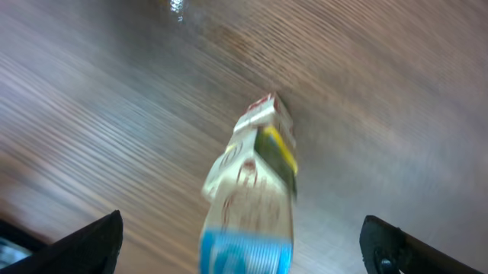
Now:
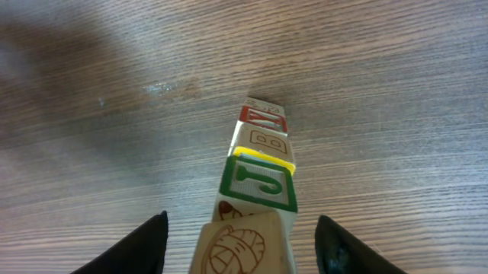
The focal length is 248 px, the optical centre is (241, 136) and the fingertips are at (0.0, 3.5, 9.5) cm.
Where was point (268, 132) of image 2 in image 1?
[287, 133]
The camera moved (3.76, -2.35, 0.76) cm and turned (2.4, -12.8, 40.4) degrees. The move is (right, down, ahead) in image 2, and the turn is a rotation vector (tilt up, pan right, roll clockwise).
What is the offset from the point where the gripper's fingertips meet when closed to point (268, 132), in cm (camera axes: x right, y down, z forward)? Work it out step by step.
Match in image 1: (287, 133)
Lens distortion: small
Corrected for the turn = (287, 133) rotated by (-2.4, 12.8, -40.4) degrees = (332, 92)
Disparity in x = 332 - 268 = 64 px
Pixels from centre = 332 - 241 = 91 px
Depth = (focal length * move right - pixels from centre * move ahead) / disparity = (248 * 3.76 - 91 * 0.76) / 64 = (932.48 - 69.16) / 64 = 863.32 / 64 = 13.5 cm
Right of the camera = (x - centre x) * depth / focal length = (268 - 241) * 13.5 / 248 = 1.5 cm
Down from the camera = (y - centre y) * depth / focal length = (132 - 136) * 13.5 / 248 = -0.2 cm
Offset = (right, down, depth) - fingertips = (1.5, -0.2, 13.5) - (0.0, 3.5, 9.5) = (1.5, -3.7, 4.0) cm
Between the fingers? no
